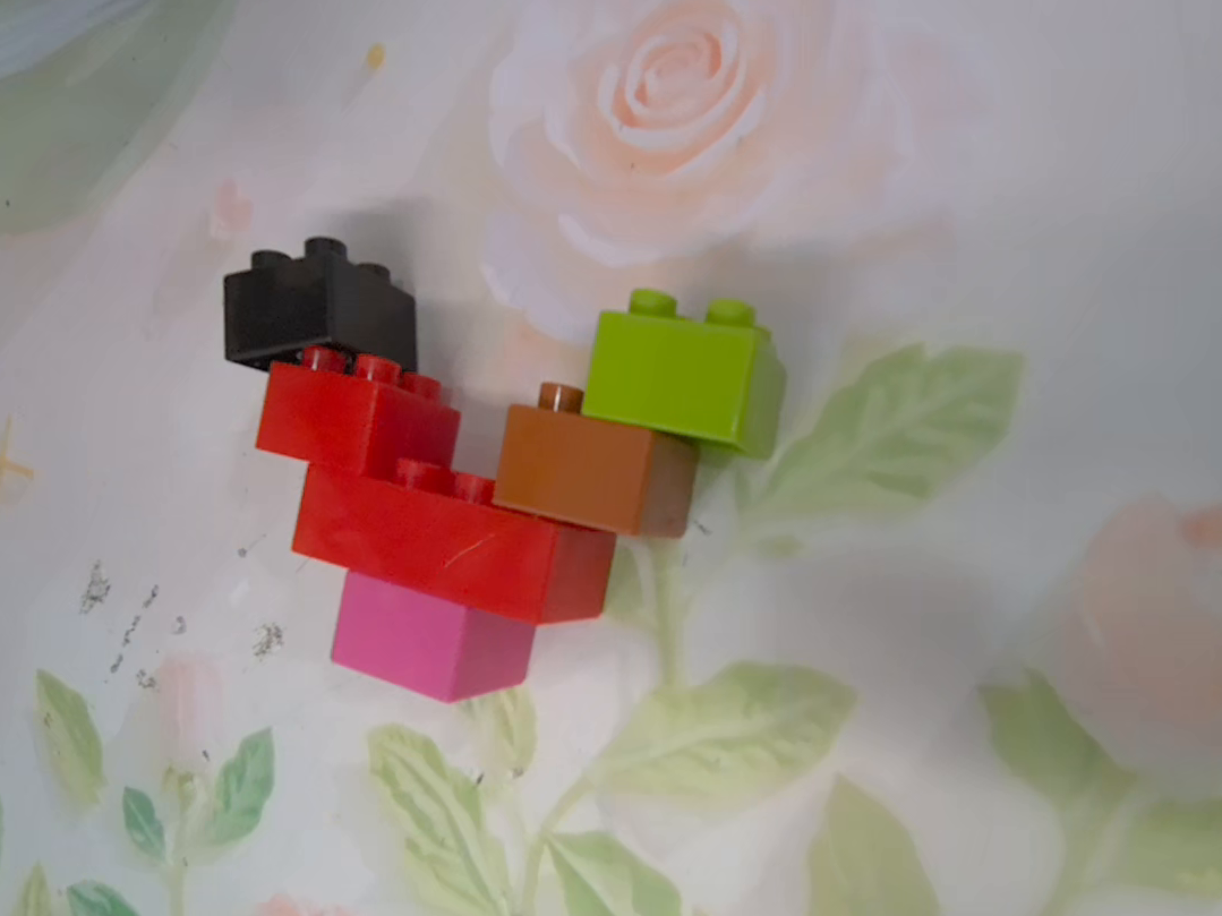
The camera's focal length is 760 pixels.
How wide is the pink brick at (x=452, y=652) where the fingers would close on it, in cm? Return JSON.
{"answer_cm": 1.9}
